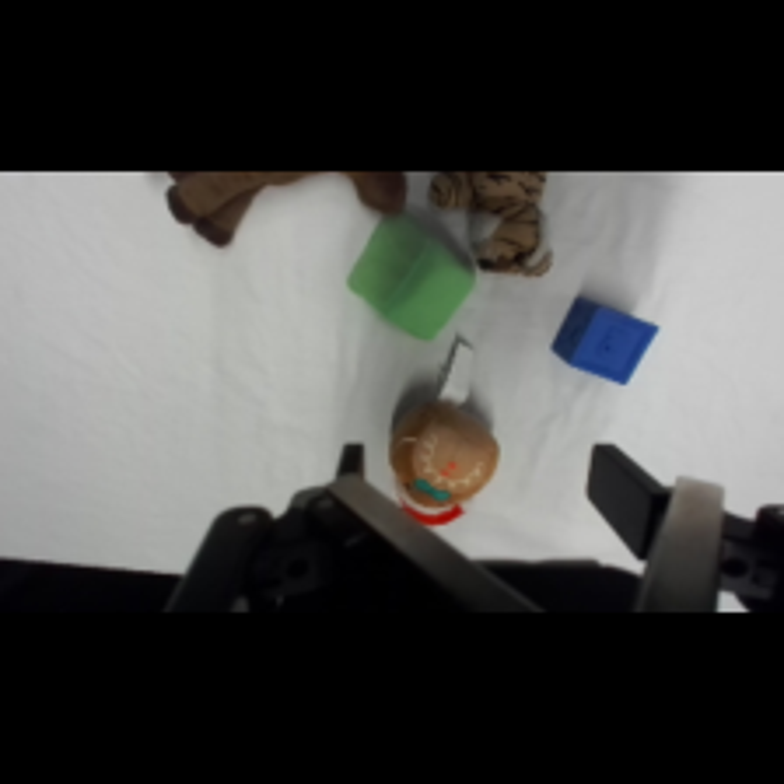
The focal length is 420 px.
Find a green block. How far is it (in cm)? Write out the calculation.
Location: (418, 285)
Edge pixels: (369, 243), (451, 314)
Apparent span = √((451 - 369)² + (314 - 243)²) = 108 px
Real span ≈ 9.7 cm
Distance from the camera = focal length · real span / apparent span = 420 · 9.7 / 108 = 37.7 cm
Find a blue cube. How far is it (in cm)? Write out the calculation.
Location: (593, 337)
Edge pixels: (592, 374), (615, 311)
Apparent span = √((615 - 592)² + (374 - 311)²) = 67 px
Real span ≈ 5.4 cm
Distance from the camera = focal length · real span / apparent span = 420 · 5.4 / 67 = 33.9 cm
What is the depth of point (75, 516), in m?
0.51
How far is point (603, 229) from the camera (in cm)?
37.1
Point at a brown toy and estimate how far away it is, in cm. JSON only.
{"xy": [516, 246], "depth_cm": 33.8}
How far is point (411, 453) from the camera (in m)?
0.38
